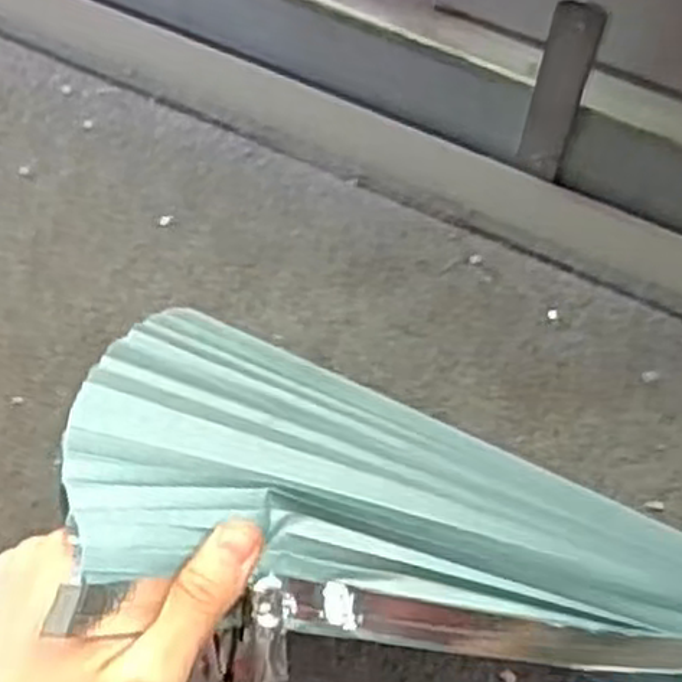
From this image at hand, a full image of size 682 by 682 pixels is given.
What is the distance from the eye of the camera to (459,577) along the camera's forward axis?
1.139 feet

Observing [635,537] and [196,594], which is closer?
[196,594]

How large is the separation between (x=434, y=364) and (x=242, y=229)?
0.447ft

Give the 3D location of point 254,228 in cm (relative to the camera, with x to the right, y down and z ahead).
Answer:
(-5.0, -6.4, 58.6)

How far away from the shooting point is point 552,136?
556mm

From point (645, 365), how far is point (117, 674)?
359 millimetres

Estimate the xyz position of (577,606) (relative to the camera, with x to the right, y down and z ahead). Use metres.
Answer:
(0.083, 0.093, 0.353)

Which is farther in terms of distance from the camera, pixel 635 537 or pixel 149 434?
pixel 635 537

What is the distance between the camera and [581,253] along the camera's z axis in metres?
0.581

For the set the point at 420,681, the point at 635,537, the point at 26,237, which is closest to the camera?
the point at 635,537

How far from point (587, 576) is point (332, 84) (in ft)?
1.151

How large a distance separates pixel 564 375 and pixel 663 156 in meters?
0.124

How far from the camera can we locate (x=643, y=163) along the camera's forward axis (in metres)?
0.543

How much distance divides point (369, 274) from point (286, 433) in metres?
0.209

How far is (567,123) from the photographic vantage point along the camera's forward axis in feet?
1.789

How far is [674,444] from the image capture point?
20.76 inches

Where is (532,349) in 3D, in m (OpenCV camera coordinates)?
(0.105, 0.005, 0.556)

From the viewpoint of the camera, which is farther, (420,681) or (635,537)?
(420,681)

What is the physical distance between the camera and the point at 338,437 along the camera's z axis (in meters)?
0.398

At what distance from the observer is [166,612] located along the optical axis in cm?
29.8

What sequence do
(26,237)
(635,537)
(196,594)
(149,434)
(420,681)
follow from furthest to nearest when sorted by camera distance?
(26,237)
(420,681)
(635,537)
(149,434)
(196,594)

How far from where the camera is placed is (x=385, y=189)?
1.974 ft
